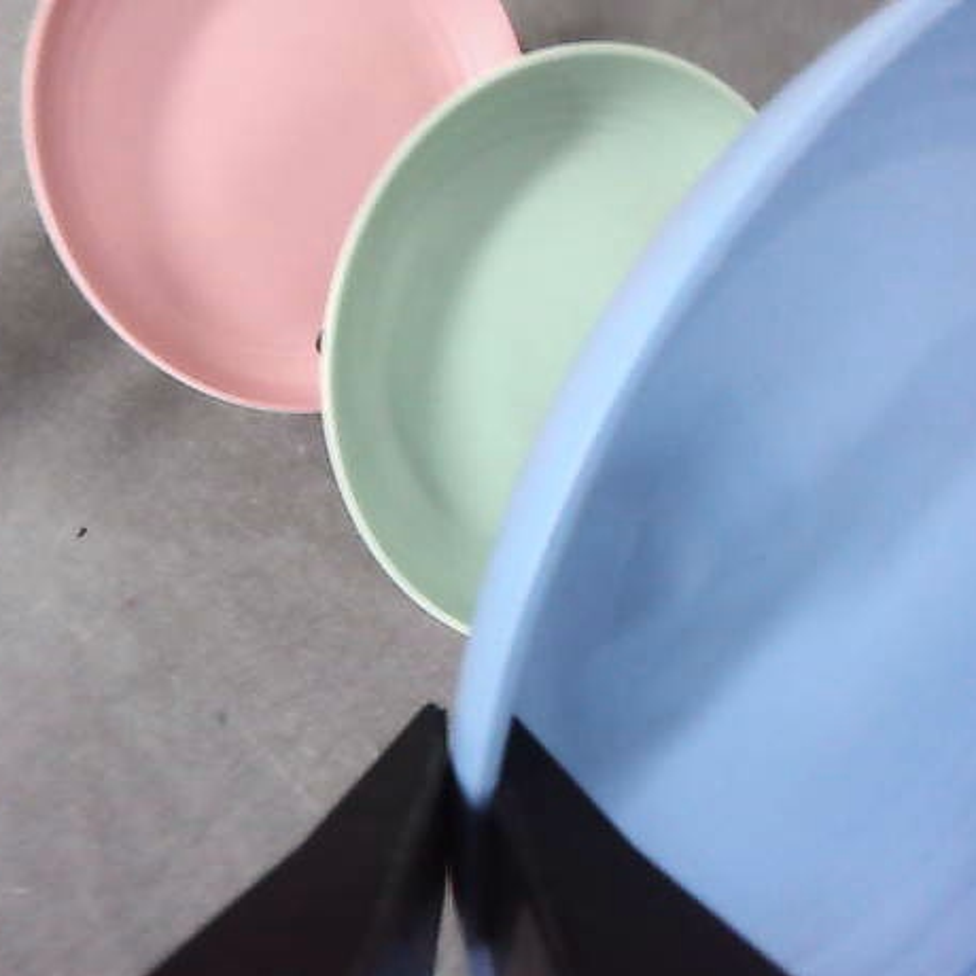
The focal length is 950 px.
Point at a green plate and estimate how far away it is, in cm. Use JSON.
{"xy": [512, 213], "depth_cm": 31.1}
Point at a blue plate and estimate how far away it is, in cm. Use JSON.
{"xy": [798, 605], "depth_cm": 17.5}
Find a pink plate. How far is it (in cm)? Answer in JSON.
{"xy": [211, 138], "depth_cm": 37.0}
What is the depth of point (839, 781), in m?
0.195
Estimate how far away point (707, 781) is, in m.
0.178
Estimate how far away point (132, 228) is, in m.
0.366
